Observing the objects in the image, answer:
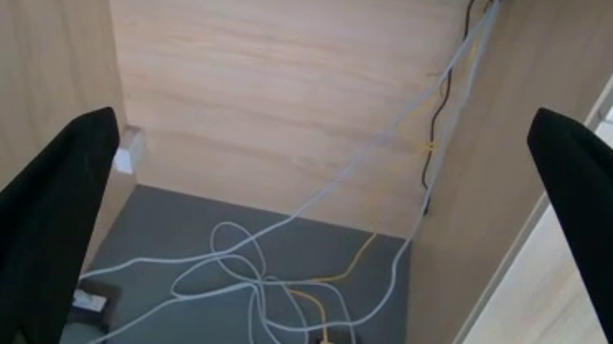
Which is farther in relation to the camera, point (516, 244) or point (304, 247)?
point (304, 247)

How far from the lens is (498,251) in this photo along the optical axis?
2.472 feet

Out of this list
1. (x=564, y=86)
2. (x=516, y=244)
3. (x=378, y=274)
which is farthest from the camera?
(x=378, y=274)

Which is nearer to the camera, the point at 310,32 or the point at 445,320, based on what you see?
the point at 445,320

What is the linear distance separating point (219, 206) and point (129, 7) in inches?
22.49

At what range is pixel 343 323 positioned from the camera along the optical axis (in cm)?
122.4

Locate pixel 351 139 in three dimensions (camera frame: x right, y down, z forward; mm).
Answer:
(101, -74, 1238)

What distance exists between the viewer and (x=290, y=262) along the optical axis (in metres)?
1.361

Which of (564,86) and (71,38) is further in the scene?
(71,38)

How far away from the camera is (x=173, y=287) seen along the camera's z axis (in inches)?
51.38

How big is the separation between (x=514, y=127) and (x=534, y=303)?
9.44 inches

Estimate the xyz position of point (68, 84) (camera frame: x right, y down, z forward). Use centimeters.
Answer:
(-44.6, -16.4, 101.1)

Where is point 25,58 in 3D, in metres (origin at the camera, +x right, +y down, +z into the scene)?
(-0.453, -0.183, 0.864)

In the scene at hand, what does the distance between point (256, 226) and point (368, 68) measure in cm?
53.3

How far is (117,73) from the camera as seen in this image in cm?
119.8

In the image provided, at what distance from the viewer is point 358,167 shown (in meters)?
1.297

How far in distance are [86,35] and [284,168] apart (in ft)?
1.795

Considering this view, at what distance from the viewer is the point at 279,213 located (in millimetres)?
1459

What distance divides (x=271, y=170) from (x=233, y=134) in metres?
0.136

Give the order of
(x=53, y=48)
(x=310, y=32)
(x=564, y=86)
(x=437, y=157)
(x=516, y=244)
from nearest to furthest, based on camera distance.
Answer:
1. (x=564, y=86)
2. (x=516, y=244)
3. (x=53, y=48)
4. (x=310, y=32)
5. (x=437, y=157)

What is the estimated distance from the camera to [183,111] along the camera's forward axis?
49.85 inches

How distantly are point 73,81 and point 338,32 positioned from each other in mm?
515

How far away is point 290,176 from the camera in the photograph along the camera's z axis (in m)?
1.361
